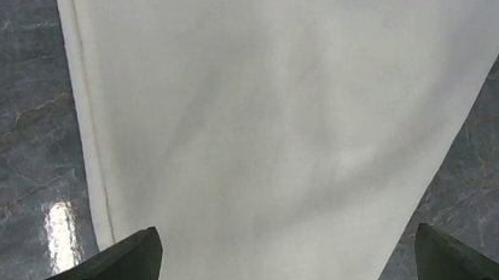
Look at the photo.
The along-axis distance from the fingertips to the cloth seen at [283, 50] works out to 195mm.
